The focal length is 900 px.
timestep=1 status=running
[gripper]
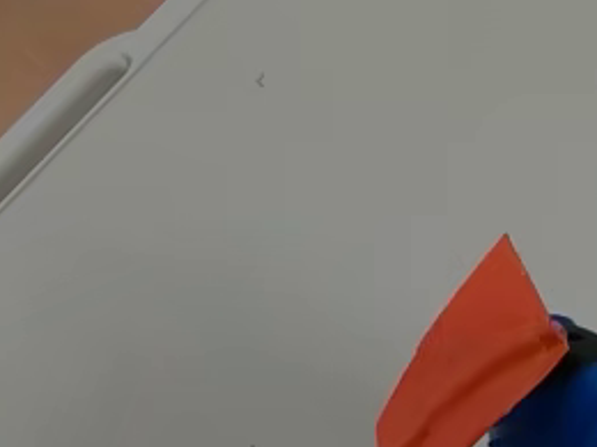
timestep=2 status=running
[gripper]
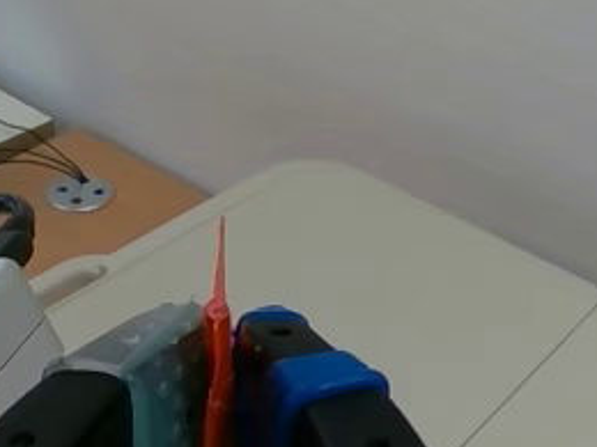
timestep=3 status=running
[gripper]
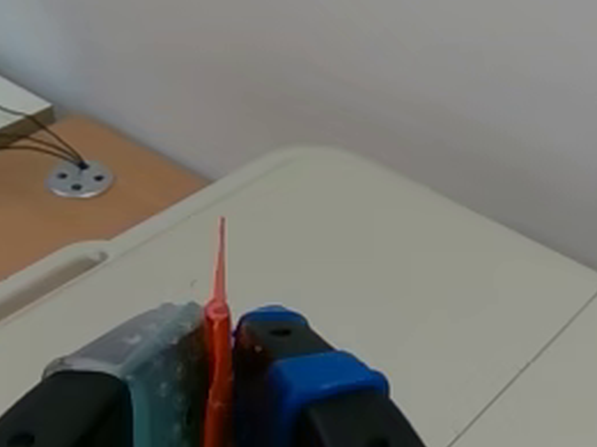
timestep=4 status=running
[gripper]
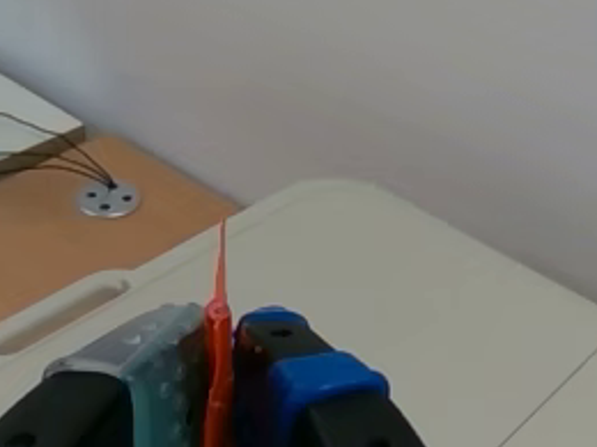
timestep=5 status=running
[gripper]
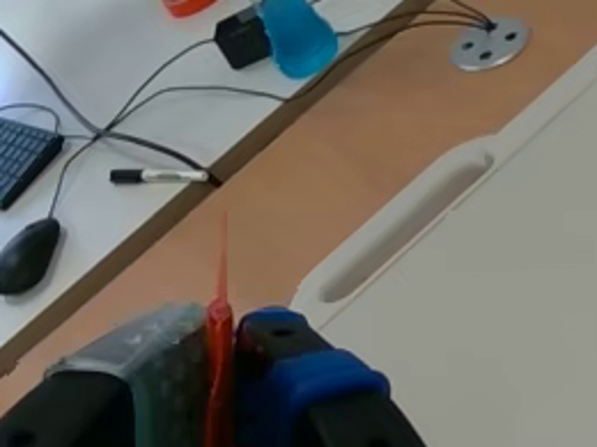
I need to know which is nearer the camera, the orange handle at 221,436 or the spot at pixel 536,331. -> The orange handle at 221,436.
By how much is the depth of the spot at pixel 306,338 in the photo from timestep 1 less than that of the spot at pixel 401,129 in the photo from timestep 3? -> 55.8 cm.
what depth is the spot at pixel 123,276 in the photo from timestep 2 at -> 60.5 cm.
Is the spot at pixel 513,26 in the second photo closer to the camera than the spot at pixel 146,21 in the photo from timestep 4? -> Yes.
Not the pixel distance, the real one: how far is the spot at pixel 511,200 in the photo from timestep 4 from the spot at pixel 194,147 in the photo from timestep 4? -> 43.9 cm.
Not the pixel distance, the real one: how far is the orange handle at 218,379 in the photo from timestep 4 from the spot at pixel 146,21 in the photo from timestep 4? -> 98.8 cm.
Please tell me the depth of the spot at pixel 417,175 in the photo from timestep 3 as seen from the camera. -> 86.4 cm.
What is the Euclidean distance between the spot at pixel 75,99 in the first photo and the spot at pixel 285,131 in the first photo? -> 11.3 cm.
